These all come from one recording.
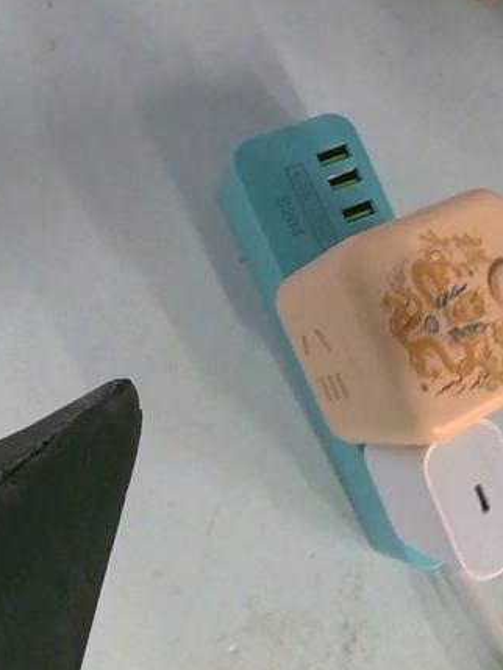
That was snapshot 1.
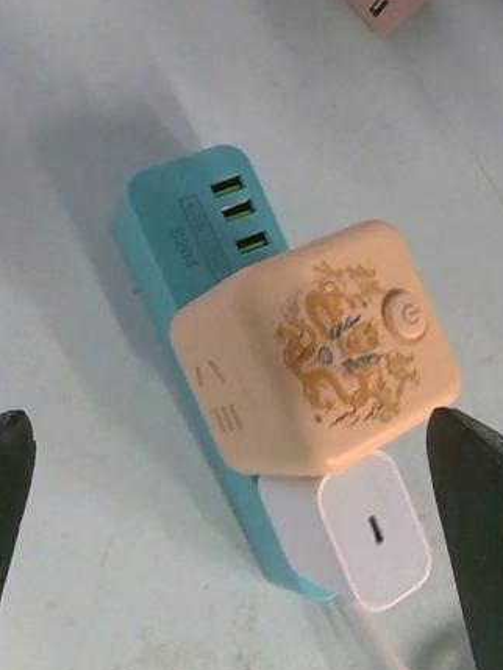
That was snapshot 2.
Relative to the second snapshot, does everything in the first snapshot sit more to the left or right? right
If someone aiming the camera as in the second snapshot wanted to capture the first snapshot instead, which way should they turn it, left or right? left
